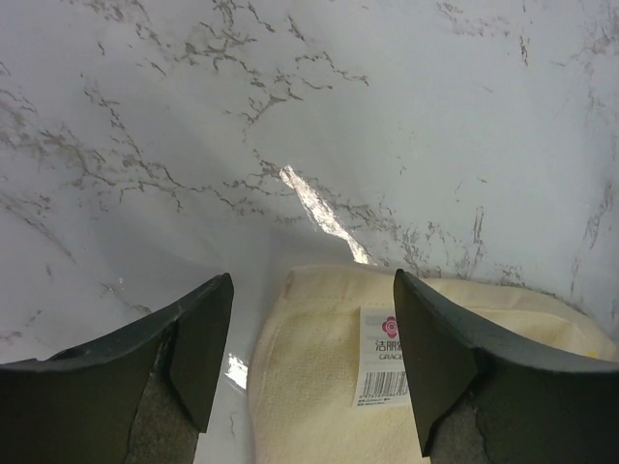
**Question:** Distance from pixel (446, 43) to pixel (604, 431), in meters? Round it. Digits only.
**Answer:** 0.16

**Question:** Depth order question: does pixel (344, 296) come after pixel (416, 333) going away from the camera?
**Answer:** yes

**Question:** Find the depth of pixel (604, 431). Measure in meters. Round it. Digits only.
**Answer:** 0.05

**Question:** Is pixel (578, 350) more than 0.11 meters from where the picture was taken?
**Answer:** yes

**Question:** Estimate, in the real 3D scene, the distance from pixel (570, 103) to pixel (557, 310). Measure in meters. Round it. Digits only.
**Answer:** 0.11

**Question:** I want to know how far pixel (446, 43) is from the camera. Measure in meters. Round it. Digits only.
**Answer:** 0.16

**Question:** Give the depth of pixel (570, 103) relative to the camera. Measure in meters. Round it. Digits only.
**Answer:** 0.19

